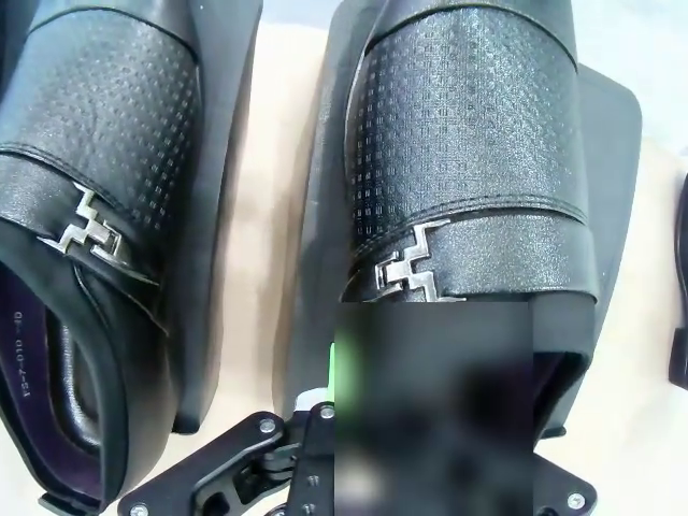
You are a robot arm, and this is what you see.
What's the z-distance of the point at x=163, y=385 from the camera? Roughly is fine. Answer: roughly 149 mm
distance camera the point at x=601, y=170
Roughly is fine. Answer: roughly 199 mm
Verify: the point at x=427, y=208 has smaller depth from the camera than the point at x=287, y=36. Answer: yes
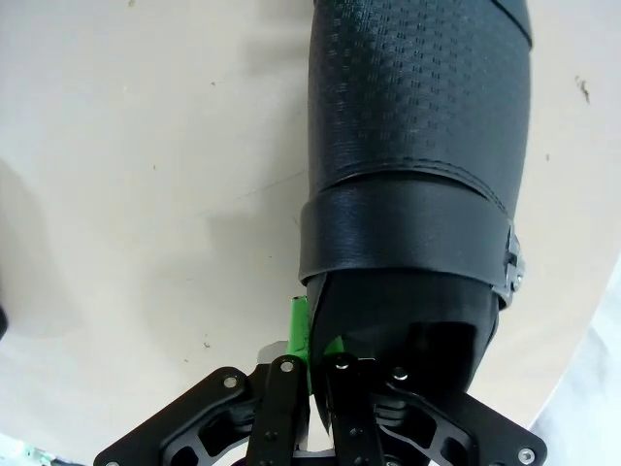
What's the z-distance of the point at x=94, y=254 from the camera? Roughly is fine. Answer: roughly 190 mm
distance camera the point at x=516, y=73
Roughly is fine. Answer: roughly 102 mm
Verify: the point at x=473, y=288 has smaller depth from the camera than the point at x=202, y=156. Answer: yes
